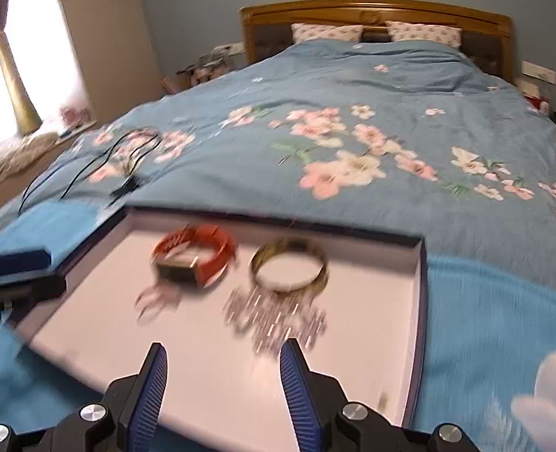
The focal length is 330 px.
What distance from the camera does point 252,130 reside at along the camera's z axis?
26.08 inches

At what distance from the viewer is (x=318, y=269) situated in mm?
265

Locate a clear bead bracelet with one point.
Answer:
(274, 314)

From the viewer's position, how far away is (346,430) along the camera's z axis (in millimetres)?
69

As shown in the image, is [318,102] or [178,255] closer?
[178,255]

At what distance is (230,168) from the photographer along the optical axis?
1.808ft

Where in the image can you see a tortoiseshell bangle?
[290, 266]

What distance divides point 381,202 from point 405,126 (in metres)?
0.432

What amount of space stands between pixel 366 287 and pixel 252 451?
145 millimetres

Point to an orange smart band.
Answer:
[196, 255]

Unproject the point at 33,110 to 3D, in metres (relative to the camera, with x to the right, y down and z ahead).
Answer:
(-1.759, -0.951, 1.877)

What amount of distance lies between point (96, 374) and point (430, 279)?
264mm

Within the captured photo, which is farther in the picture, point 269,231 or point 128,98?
point 128,98

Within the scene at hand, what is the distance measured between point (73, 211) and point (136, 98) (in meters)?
2.493

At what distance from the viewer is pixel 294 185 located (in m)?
0.499

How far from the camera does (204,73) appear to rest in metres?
2.321

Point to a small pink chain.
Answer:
[156,301]

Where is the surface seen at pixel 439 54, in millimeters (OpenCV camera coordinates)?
(887, -922, 1441)

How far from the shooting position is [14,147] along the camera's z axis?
1674 mm

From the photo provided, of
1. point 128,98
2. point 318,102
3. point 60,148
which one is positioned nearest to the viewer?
point 318,102

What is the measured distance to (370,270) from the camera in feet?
0.853
